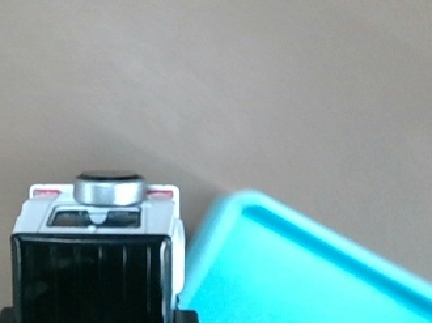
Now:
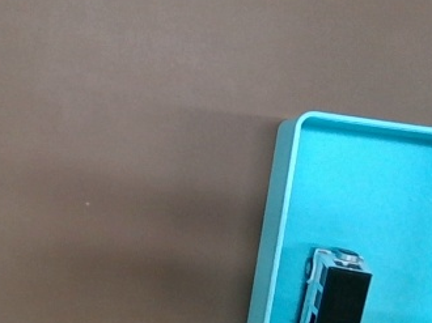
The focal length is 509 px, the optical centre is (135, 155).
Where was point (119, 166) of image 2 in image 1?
out of view
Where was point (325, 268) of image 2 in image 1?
out of view
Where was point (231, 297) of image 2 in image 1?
out of view
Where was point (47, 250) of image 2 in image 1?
out of view
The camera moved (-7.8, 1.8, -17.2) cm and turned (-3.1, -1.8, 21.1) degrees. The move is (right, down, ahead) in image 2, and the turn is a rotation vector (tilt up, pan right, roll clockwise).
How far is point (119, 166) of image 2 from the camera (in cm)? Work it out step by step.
Match in image 1: out of view, so can't triangulate
Depth by eye ~ 53.9 cm
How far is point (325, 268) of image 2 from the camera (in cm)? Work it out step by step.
Match in image 1: out of view, so can't triangulate
Depth by eye ~ 49.0 cm
